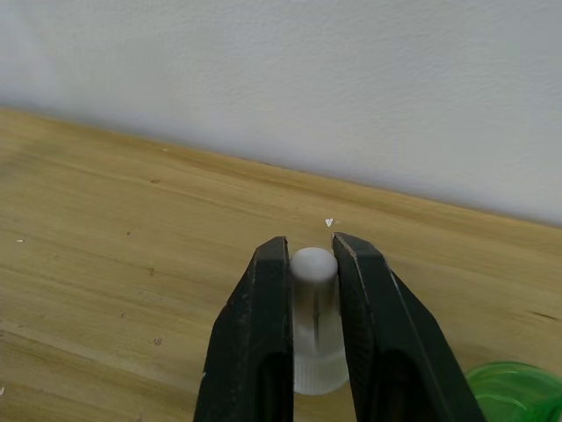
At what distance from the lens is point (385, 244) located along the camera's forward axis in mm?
147

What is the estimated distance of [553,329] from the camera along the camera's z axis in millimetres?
124

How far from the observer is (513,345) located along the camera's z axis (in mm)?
120

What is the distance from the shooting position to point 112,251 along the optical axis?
5.44 inches

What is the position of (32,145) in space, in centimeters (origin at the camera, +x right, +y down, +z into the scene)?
(-12.5, -3.4, 17.3)

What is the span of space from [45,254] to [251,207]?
0.09 metres

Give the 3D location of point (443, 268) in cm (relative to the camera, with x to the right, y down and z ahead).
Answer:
(6.8, 2.3, 14.0)

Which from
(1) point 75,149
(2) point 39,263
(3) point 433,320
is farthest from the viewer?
(1) point 75,149

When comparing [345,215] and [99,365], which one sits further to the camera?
[345,215]

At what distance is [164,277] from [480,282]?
0.410 ft

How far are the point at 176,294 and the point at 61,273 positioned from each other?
0.05 m

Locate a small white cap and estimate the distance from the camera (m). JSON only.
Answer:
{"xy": [315, 321], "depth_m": 0.093}

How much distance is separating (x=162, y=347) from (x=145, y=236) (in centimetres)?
4.9

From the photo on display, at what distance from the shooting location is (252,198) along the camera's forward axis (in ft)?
0.52

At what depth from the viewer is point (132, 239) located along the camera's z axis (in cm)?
14.2

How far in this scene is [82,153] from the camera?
17.1 centimetres

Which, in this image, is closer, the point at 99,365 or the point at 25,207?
the point at 99,365

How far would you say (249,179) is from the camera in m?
0.16
